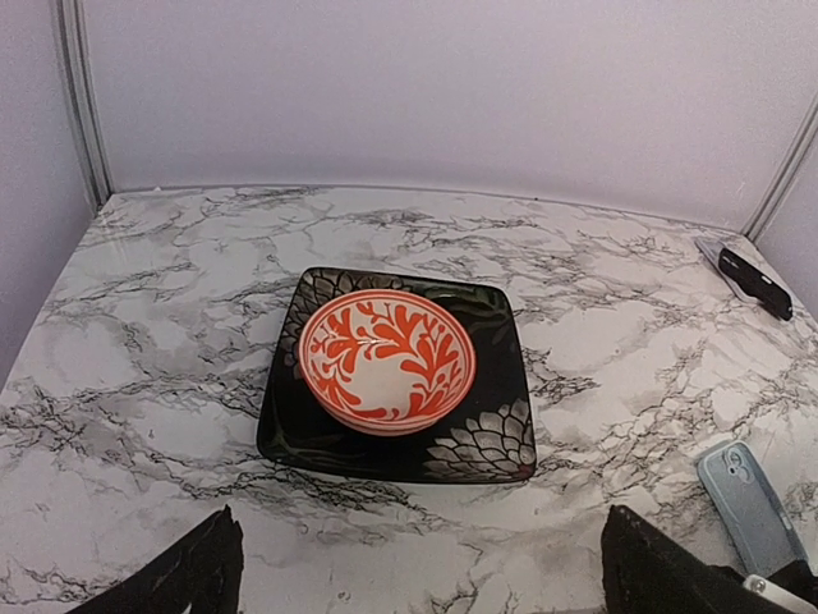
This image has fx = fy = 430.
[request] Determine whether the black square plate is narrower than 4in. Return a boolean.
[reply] false
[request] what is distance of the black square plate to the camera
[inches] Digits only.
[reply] 11.8
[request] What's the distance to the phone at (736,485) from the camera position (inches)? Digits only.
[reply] 11.8
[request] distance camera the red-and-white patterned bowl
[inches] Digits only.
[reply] 12.8
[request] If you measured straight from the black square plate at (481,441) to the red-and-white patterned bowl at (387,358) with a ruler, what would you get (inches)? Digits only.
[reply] 3.7
